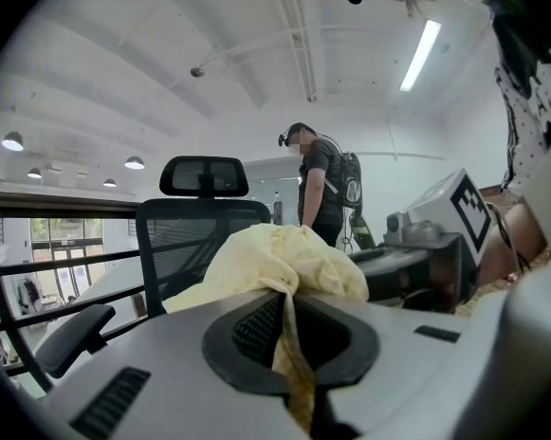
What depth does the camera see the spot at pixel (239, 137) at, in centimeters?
300.4 cm.
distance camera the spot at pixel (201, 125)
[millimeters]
3351 mm.
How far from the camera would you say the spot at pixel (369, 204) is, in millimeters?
2277 mm.
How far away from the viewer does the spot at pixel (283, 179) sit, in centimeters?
412.4 cm.
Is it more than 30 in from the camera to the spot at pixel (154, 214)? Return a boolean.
False
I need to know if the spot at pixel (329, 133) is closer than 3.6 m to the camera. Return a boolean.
True
